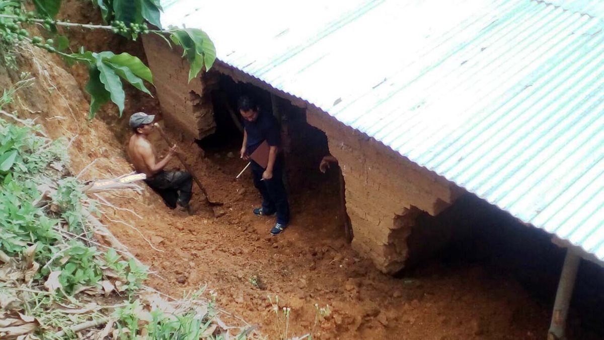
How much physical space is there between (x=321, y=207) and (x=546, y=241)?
2817 millimetres

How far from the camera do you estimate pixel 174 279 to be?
4445 millimetres

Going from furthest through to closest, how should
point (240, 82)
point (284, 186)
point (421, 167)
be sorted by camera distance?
point (240, 82), point (284, 186), point (421, 167)

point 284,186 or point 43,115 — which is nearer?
point 43,115

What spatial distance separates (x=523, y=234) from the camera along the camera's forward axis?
6109 millimetres

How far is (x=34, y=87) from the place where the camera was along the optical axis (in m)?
5.27

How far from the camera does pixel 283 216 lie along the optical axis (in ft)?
21.1

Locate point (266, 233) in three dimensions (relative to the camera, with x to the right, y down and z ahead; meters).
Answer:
(-0.45, 0.82, 6.42)

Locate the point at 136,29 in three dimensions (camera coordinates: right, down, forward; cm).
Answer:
(-93, -79, 283)

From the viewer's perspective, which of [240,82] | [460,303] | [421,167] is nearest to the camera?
[421,167]

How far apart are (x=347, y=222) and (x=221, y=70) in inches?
93.8

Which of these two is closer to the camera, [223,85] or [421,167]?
[421,167]

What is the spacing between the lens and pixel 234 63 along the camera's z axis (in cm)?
549

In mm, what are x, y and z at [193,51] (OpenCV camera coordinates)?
(-699, -762, 3240)

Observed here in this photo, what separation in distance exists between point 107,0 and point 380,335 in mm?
3730

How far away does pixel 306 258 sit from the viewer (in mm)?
5785

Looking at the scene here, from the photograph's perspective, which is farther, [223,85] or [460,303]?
[223,85]

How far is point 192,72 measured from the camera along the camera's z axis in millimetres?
3273

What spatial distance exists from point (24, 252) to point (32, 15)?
1450mm

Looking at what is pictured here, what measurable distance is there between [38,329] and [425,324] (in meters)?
3.51

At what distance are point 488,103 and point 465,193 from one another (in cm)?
82

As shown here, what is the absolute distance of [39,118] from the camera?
5125mm

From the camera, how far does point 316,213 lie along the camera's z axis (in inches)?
267
